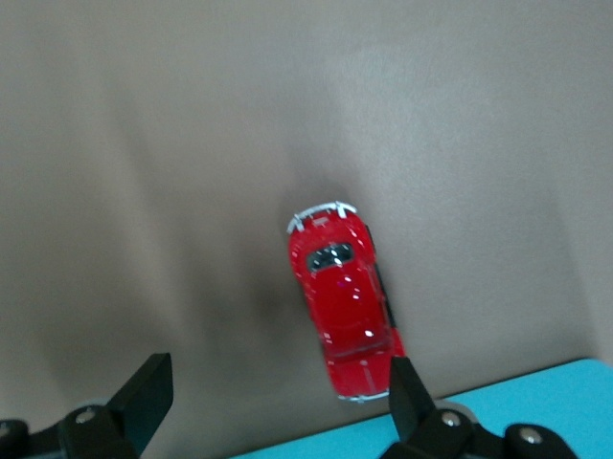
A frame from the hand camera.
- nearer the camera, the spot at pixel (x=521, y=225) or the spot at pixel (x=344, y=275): spot at pixel (x=344, y=275)
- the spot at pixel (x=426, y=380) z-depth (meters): 0.223
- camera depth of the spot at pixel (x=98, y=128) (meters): 0.215
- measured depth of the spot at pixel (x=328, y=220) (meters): 0.187
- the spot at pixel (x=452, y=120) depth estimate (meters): 0.201
